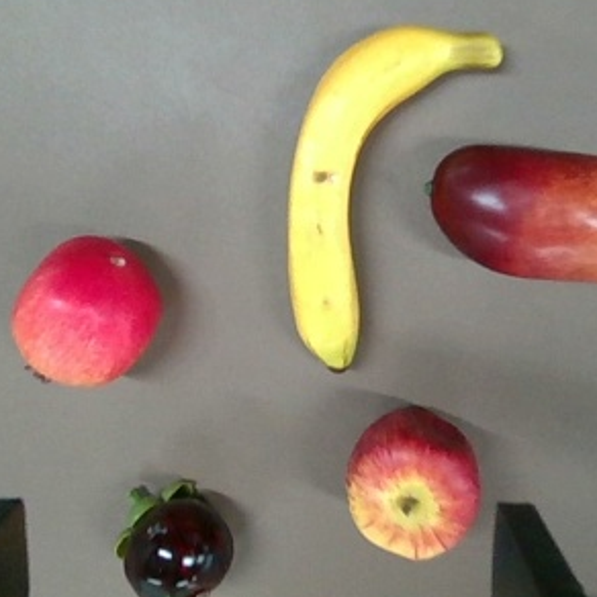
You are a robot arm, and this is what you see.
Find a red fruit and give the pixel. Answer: (88, 309)
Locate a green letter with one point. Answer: No green letter in view, so I can't say.
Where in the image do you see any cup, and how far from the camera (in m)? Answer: I can't find the cup in this picture.
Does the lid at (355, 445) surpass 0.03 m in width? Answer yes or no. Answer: No lid in view, so I can't say.
